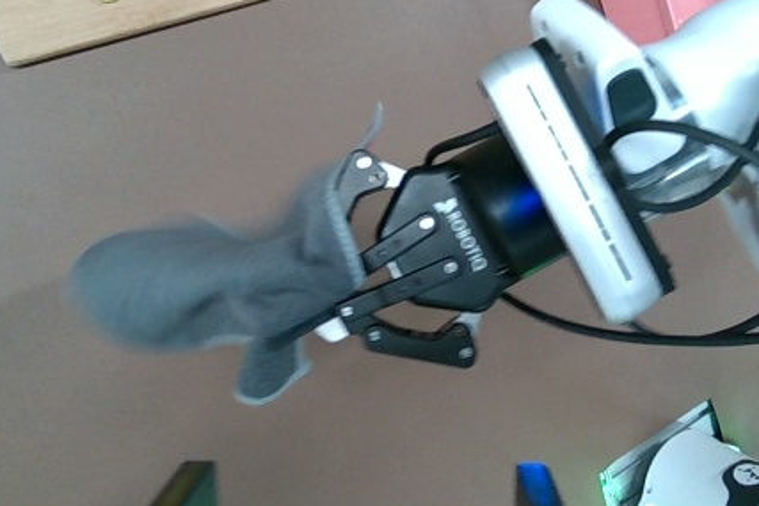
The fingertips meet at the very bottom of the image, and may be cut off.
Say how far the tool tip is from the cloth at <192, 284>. roughly 206 mm
